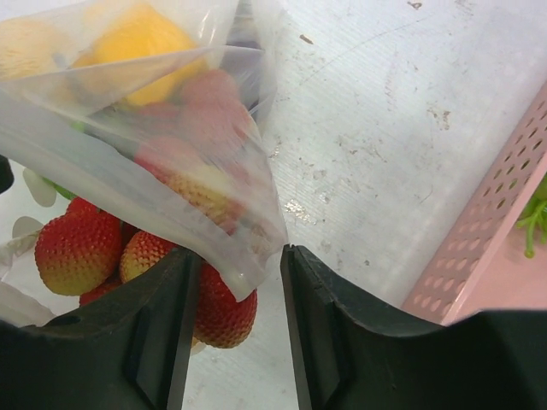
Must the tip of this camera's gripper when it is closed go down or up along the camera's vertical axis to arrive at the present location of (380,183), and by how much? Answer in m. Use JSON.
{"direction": "up", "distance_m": 0.035}

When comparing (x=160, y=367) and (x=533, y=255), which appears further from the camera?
(x=533, y=255)

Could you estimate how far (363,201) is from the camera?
29.2cm

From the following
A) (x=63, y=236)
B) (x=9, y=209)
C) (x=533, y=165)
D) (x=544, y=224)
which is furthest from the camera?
(x=9, y=209)

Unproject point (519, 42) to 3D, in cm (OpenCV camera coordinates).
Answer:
(19.4, -12.9, 30.5)

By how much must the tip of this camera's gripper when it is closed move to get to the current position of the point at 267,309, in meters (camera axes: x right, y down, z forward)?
(0.009, 0.062, 0.135)

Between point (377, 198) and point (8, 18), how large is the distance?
34.9 centimetres

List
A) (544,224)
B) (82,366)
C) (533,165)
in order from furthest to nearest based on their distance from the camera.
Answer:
(544,224) → (533,165) → (82,366)

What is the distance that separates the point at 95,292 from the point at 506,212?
0.714 ft

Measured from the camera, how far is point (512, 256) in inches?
11.29

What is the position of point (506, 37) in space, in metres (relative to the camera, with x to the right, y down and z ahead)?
(0.185, -0.134, 0.305)

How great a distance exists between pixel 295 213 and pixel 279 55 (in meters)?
0.130

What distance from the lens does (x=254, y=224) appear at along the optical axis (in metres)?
0.164

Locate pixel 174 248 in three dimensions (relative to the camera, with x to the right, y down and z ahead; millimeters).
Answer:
(-36, 16, 134)

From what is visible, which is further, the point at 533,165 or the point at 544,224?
the point at 544,224

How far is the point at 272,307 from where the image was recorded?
0.284m

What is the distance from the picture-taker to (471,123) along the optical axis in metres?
0.298

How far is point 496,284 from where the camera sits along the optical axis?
28.5cm

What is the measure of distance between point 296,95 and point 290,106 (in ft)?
0.034

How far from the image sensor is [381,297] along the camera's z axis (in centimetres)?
28.6

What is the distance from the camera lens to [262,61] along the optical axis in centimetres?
29.8

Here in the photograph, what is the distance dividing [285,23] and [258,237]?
0.216 m

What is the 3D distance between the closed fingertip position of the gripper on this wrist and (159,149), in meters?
0.055

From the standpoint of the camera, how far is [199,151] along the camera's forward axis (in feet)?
0.540

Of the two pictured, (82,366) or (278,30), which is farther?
(278,30)

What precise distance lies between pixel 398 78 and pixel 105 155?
0.245m

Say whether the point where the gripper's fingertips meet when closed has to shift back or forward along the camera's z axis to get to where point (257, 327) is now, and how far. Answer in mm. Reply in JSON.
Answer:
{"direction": "forward", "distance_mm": 134}
